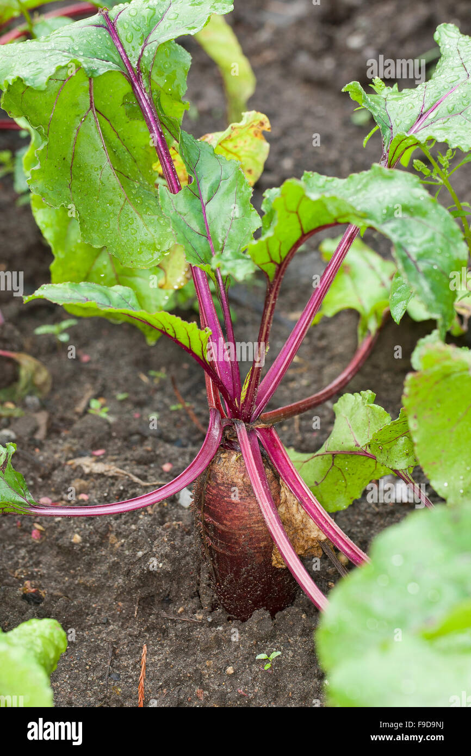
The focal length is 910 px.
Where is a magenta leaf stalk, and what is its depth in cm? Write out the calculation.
Location: (172, 188)
Opposite edges: (106, 10), (233, 397)
Size in pixels = sqrt((233 - 106)^2 + (397 - 10)^2) = 407 px
Real size ≈ 23.5 cm
Depth = focal length * real size / size in pixels = 910 * 23.5 / 407 = 52.5 cm
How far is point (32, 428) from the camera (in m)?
0.683
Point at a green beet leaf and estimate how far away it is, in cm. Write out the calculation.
Location: (376, 211)
Opposite edges: (265, 199), (465, 253)
Size in pixels = sqrt((465 - 265)^2 + (253 - 199)^2) = 207 px
Real size ≈ 9.8 cm
Depth = focal length * real size / size in pixels = 910 * 9.8 / 207 = 43.1 cm
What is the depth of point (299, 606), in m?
0.548
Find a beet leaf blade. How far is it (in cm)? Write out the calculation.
Location: (211, 210)
Opposite edges: (189, 135), (227, 273)
Size in pixels = sqrt((227 - 189)^2 + (273 - 135)^2) = 143 px
Real size ≈ 8.1 cm
Depth = focal length * real size / size in pixels = 910 * 8.1 / 143 = 51.5 cm
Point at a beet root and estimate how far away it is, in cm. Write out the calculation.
Location: (240, 537)
Opposite edges: (220, 447), (256, 608)
Size in pixels = sqrt((256 - 220)^2 + (608 - 447)^2) = 165 px
Real size ≈ 9.6 cm
Depth = focal length * real size / size in pixels = 910 * 9.6 / 165 = 52.9 cm
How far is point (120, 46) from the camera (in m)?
0.519
